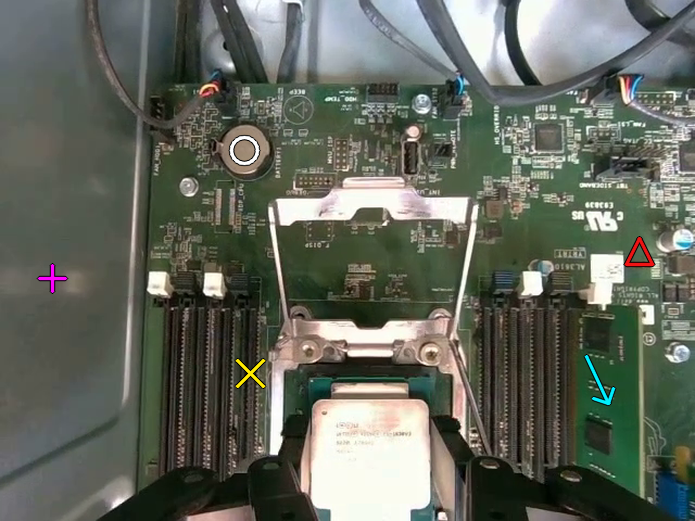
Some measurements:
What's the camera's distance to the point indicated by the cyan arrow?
14.4 cm
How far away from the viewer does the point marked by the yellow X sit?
16.8 cm
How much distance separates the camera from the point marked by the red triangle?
17.0 cm
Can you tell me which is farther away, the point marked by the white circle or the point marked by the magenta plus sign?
the point marked by the white circle
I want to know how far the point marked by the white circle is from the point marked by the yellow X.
8.8 cm
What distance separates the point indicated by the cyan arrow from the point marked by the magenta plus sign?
18.0 cm
